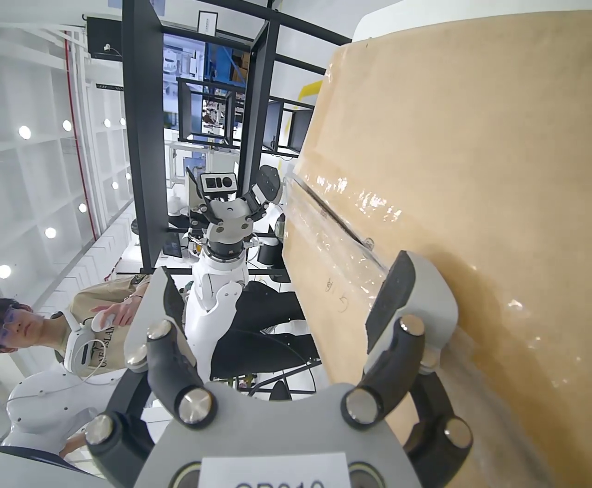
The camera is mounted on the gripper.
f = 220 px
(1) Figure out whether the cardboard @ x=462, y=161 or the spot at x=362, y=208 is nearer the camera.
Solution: The cardboard @ x=462, y=161.
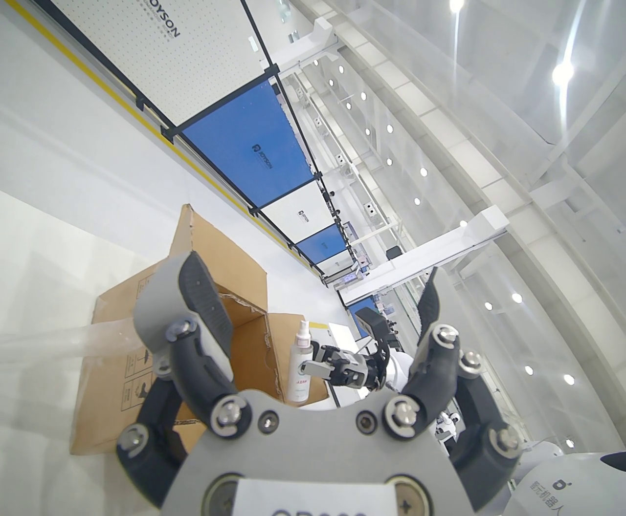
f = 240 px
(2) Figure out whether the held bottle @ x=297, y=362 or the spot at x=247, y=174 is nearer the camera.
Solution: The held bottle @ x=297, y=362.
